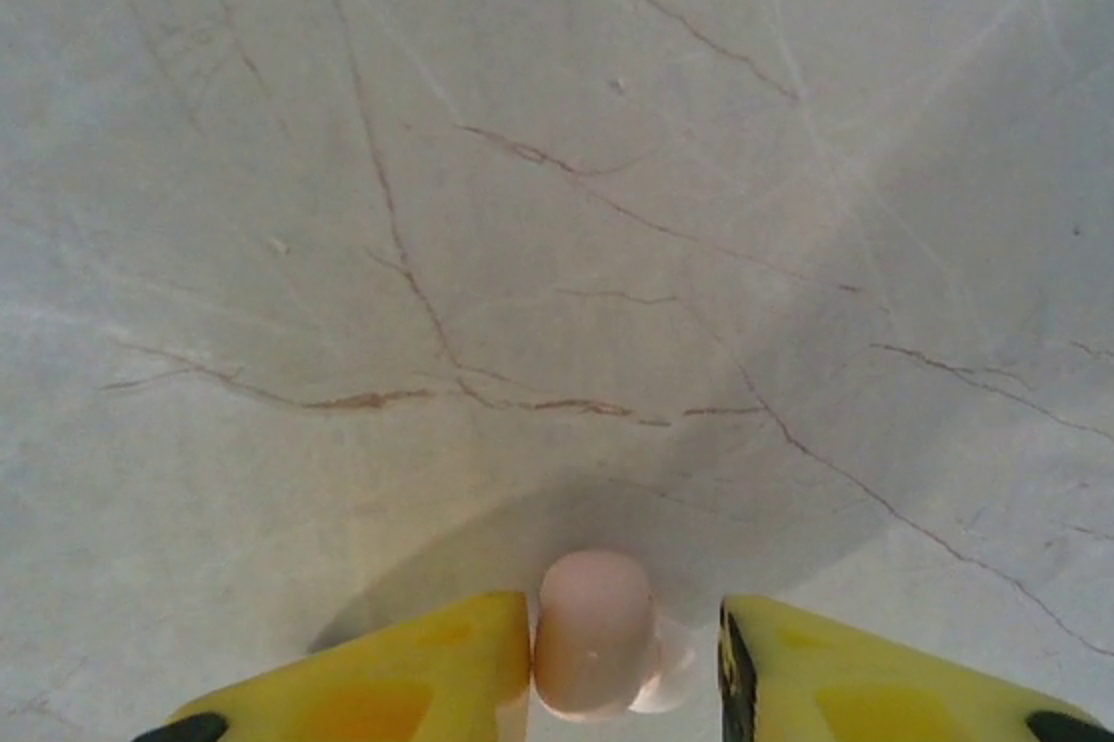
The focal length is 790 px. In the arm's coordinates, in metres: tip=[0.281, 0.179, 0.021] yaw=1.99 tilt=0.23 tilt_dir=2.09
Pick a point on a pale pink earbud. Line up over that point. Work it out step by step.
Pale pink earbud: at (591, 627)
Spot straight below the gripper: (627, 635)
Gap right in the image ≈ -0.004 m
Gap up in the image ≈ 0.003 m
Image right, in the arm's axes = (cos(yaw), sin(yaw)) = (cos(1.99), sin(1.99)) = (-0.407, 0.913)
Image up, in the arm's axes = (-sin(yaw), cos(yaw)) = (-0.913, -0.407)
Move = gap right × image right + gap up × image up = -0.004 × (-0.407, 0.913) + 0.003 × (-0.913, -0.407) = (-0.001, -0.005) m
Target = tip + move = (0.281, 0.179) + (-0.001, -0.005) = (0.280, 0.174) m
Distance to move = √((-0.001)² + (-0.005)²) = 0.005 m
Lined up to begin with (within 0.02 m)? 0.005 < 0.02, so yes
